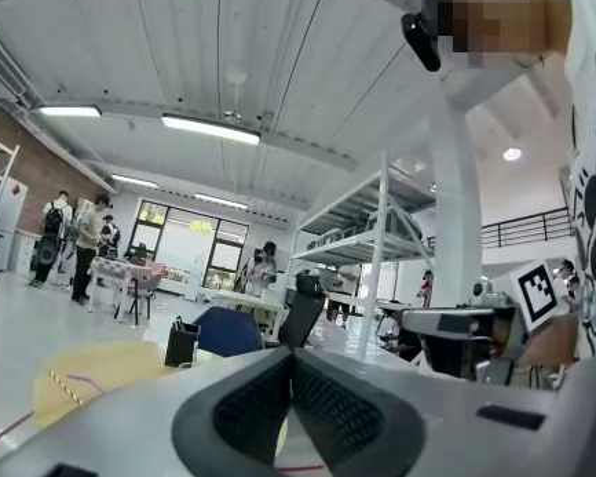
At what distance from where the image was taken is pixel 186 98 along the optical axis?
216.4 centimetres

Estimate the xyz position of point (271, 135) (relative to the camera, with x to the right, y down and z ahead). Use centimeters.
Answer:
(-34.6, -139.6, 265.6)

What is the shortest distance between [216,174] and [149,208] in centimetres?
226.9

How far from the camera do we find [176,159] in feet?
12.01

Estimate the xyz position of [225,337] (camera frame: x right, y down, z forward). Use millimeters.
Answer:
(-414, 562, 1073)

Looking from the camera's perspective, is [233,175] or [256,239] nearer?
[233,175]

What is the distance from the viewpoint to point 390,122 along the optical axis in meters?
2.12

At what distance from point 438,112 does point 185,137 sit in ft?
11.22

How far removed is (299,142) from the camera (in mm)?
2745

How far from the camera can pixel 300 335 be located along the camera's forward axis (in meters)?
1.50

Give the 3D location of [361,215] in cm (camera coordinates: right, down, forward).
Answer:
(68.3, -24.7, 219.8)

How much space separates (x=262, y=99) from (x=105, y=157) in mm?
4304

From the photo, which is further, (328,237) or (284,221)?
(284,221)

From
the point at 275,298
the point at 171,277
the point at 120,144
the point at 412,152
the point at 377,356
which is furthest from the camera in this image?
the point at 171,277

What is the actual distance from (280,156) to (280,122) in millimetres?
777

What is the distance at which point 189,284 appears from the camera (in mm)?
4687

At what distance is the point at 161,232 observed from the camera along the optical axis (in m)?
4.63

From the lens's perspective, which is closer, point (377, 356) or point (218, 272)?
point (377, 356)

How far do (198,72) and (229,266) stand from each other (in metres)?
3.89

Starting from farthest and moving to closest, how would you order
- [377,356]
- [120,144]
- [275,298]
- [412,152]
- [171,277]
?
[171,277] > [120,144] > [275,298] > [412,152] > [377,356]

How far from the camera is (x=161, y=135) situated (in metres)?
2.94

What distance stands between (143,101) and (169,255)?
11.611ft

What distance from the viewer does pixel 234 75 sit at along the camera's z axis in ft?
5.05
